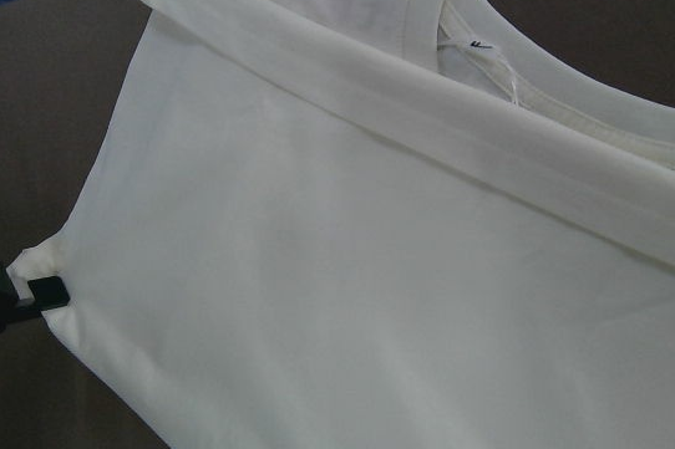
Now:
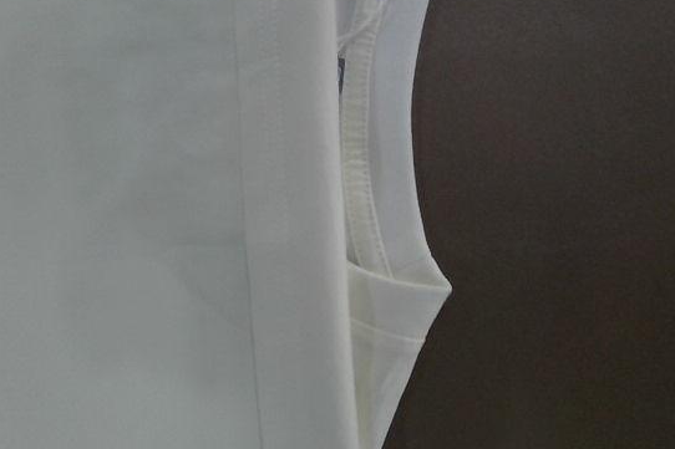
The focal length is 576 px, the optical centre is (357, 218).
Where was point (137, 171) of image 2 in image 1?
[254, 91]
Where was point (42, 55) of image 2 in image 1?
[198, 26]
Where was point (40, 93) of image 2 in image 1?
[198, 50]
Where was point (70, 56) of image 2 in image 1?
[213, 24]
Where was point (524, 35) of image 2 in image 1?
out of view
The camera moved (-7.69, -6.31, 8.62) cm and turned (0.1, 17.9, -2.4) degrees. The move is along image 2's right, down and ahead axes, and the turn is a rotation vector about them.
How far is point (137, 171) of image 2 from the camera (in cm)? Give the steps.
Match in image 1: (254, 91)
Lens distortion: small
Without the rotation = (254, 91) rotated by (-0.1, -17.9, 2.4) degrees = (57, 69)
Disparity in y = 69 − 171 = -102 px
Pixels from centre = 69 − 218 = -149 px
Depth = (focal length × move down − pixels from centre × move ahead) / disparity = (576 × (-6.31) − (-149) × 8.62) / (-102) = (-3634.56 − (-1284.38)) / (-102) = -2350.18 / (-102) = 23.0 cm
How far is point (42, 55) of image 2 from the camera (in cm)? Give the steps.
Match in image 1: (198, 26)
Lens distortion: small
Without the rotation = (198, 26) rotated by (-0.1, -17.9, 2.4) degrees = (-11, -13)
Disparity in y = -13 − 55 = -68 px
Pixels from centre = -13 − 218 = -231 px
Depth = (focal length × move down − pixels from centre × move ahead) / disparity = (576 × (-6.31) − (-231) × 8.62) / (-68) = (-3634.56 − (-1991.22)) / (-68) = -1643.34 / (-68) = 24.2 cm
